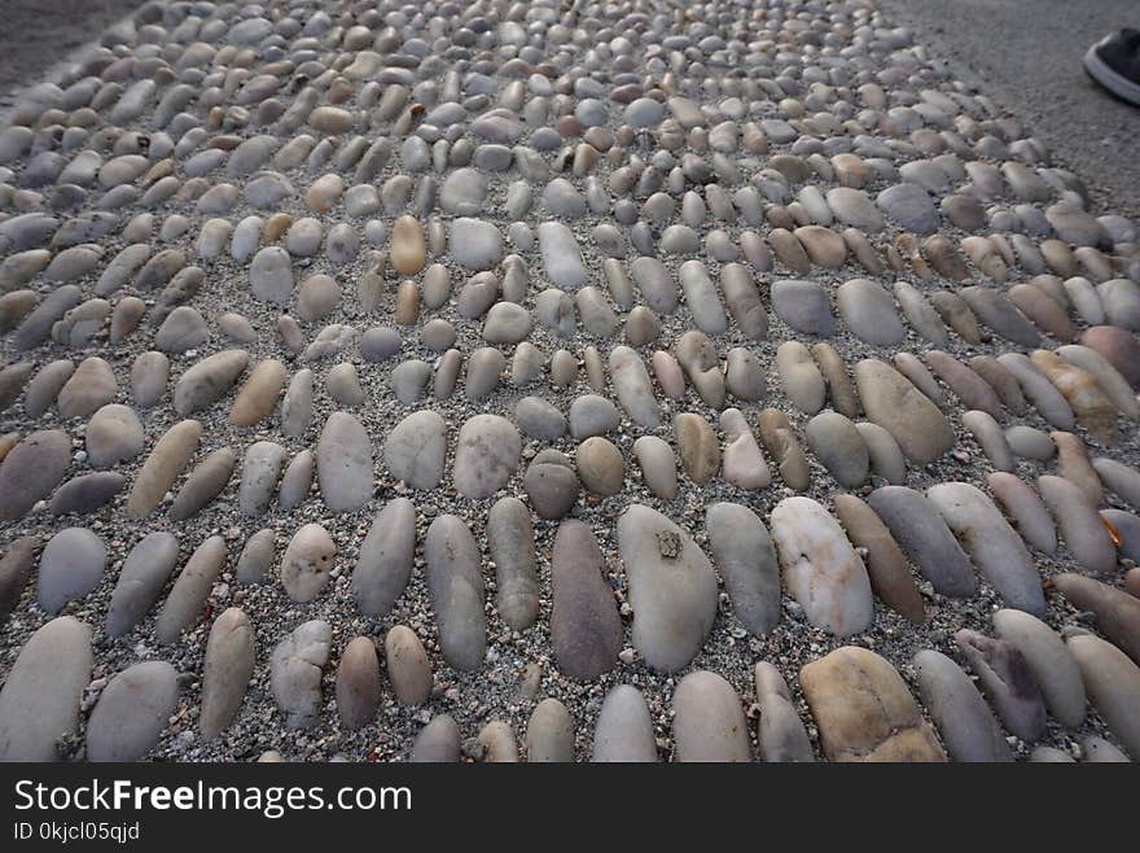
**Question:** What depth would a depth sensor at the camera report for the smooth oval pebble at column 666, row 587? Answer in a sentence.
**Answer:** From where the picture was taken, the smooth oval pebble at column 666, row 587 is about 0.347 metres away.

**Question:** How far into the scene is the tan stone at column 866, row 709, counting from the camera? Answer in a sentence.
**Answer:** From where the picture was taken, the tan stone at column 866, row 709 is about 0.317 metres away.

**Question:** distance camera the spot at pixel column 577, row 486
Answer in a sentence.
**Answer:** In this image, the depth of the spot at pixel column 577, row 486 is roughly 0.382 metres.

**Question:** Quick one: depth of the spot at pixel column 239, row 489? Answer in a sentence.
**Answer:** From where the picture was taken, the spot at pixel column 239, row 489 is about 0.384 metres away.

**Question:** So how far away from us is the spot at pixel column 1082, row 411 in this picture? Answer in a sentence.
**Answer:** The image puts the spot at pixel column 1082, row 411 at a depth of 0.429 metres.

**Question:** What distance separates the spot at pixel column 790, row 512 from the camera? Answer in a sentence.
**Answer:** Along the camera's viewing axis, the spot at pixel column 790, row 512 is 0.374 metres out.

**Question:** Could you work out the distance between the smooth oval pebble at column 666, row 587 and the tan stone at column 866, row 709? Answer in a sentence.
**Answer:** A string stretched from the smooth oval pebble at column 666, row 587 to the tan stone at column 866, row 709 would measure 0.083 metres.

